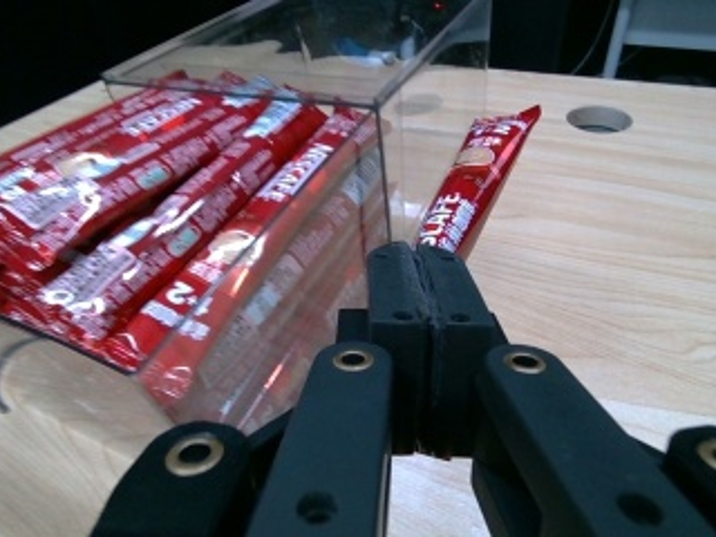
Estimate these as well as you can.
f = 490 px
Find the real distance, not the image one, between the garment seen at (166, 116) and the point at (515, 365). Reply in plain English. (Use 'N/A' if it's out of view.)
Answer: N/A
At which pixel can you see any box wall, and how far away, in centimeters? (Use 'N/A' if it's out of view.)
Answer: (424, 101), 23.9cm
